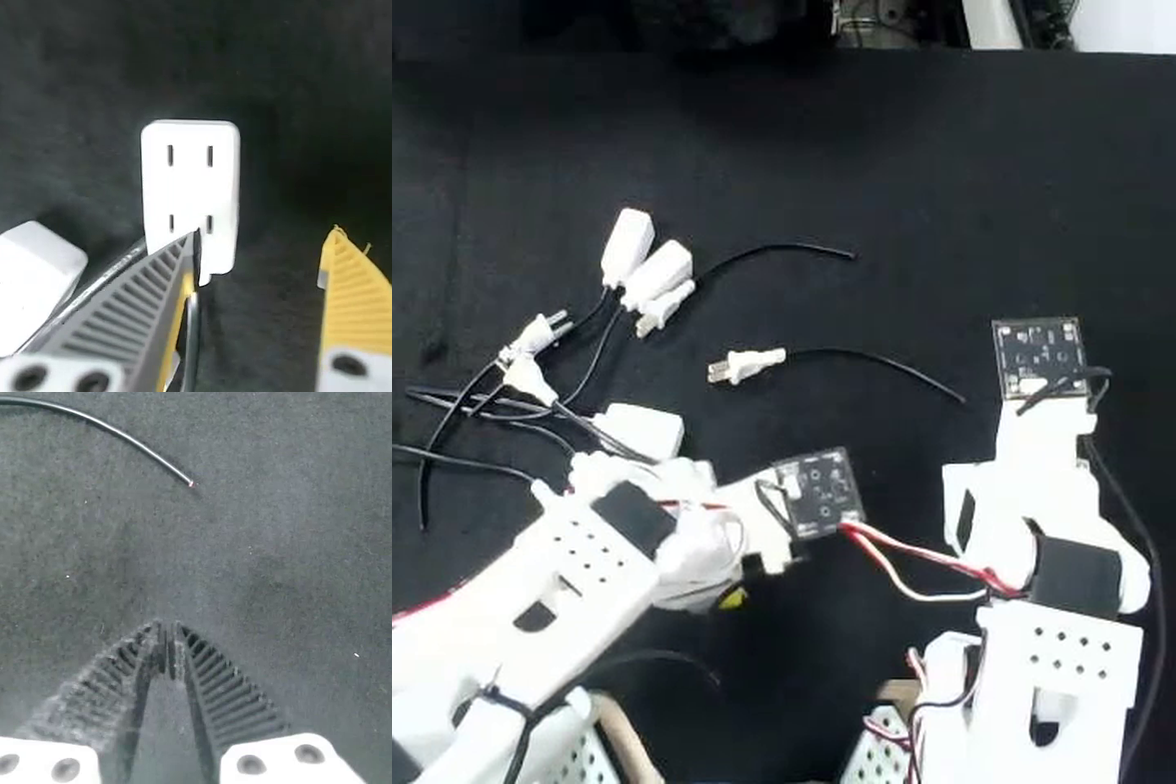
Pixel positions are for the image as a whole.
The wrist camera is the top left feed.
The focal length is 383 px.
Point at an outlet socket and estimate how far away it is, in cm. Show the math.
Position in the image: (190, 189)
Edges: (143, 202), (238, 202)
Size in the image = 238 - 143 = 95 px
Actual size ~ 3.3 cm
Depth = focal length * actual size / size in the image = 383 * 3.3 / 95 = 13.3 cm
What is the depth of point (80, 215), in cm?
15.6
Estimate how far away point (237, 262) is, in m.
0.147
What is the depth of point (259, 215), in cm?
14.2
